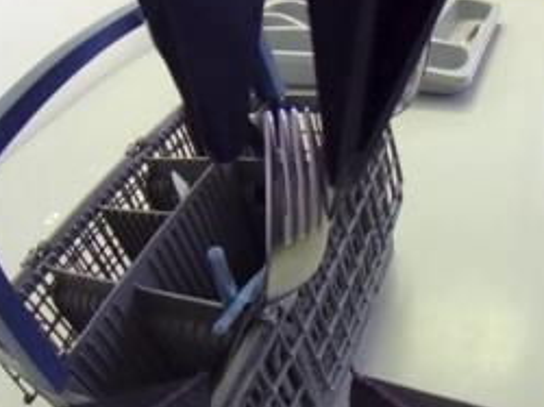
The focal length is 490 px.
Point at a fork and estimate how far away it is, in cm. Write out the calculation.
Pixel: (294, 177)
Endpoints: (295, 111), (297, 288)
Size in pixels = sqrt((297 - 295)^2 + (288 - 111)^2) = 177 px
Physical size: about 5.7 cm
Distance from the camera = focal length * physical size / size in pixels = 490 * 5.7 / 177 = 15.8 cm
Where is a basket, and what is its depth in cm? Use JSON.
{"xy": [107, 316], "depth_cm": 20.7}
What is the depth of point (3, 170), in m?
0.666
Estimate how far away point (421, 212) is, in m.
0.374
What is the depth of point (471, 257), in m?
0.328
